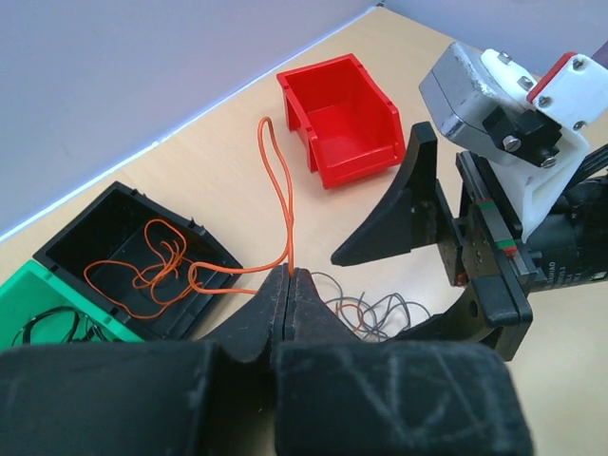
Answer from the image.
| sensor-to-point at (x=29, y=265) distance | 14.9 inches |
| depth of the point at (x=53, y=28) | 15.7 inches |
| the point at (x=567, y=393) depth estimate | 14.2 inches |
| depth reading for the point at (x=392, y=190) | 9.6 inches |
